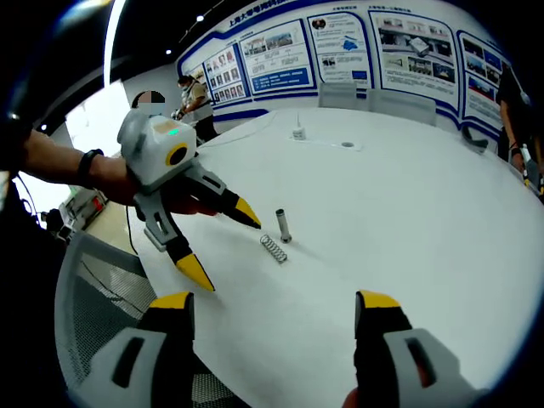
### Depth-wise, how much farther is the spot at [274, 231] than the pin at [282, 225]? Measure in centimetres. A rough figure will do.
Approx. 4 centimeters

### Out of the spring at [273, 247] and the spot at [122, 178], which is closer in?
The spot at [122, 178]

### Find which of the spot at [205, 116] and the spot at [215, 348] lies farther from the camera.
The spot at [205, 116]

